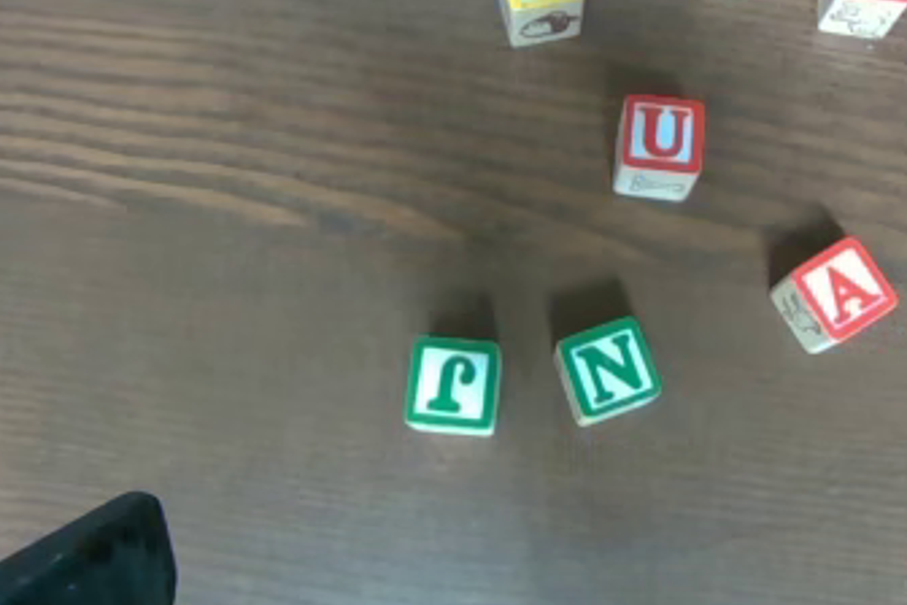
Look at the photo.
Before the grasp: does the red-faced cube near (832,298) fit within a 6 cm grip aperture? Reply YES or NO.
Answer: YES
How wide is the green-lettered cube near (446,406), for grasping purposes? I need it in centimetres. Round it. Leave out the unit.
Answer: 3
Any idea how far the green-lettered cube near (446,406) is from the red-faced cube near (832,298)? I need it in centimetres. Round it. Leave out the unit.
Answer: 14
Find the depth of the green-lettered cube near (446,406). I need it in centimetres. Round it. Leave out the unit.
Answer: 30
